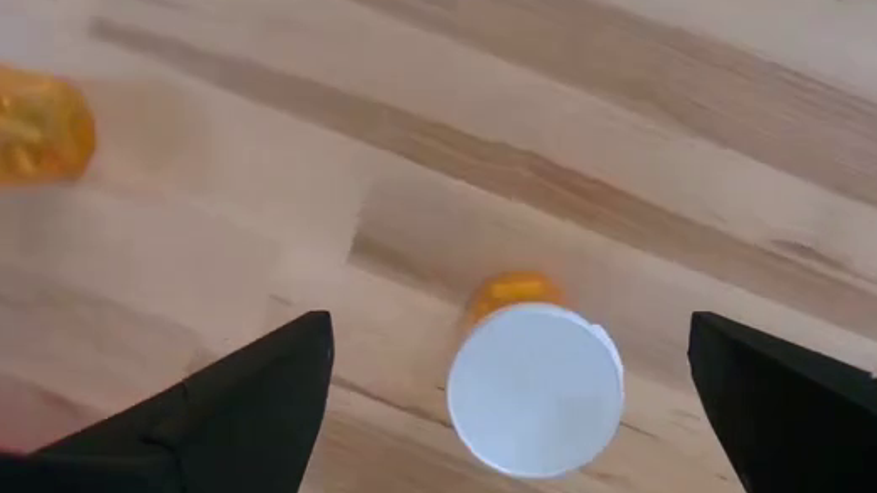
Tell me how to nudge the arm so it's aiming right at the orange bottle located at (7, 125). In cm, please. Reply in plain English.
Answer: 14.8 cm to the left and 3.1 cm up to line up with the orange bottle located at (7, 125).
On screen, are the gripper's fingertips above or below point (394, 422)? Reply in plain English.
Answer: The gripper's fingertips appear above point (394, 422) in the image.
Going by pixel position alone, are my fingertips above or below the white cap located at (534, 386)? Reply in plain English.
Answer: The fingertips appear above the white cap located at (534, 386) in the picture.
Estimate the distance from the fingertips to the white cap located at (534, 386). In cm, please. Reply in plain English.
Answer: The gap is 3.3 cm.
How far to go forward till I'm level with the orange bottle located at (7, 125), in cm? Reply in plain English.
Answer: Approx. 6.6 cm.
